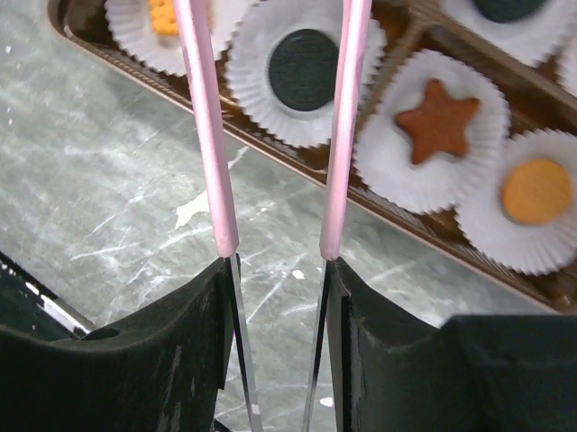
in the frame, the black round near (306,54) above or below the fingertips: above
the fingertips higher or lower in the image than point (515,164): lower
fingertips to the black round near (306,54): 13 centimetres
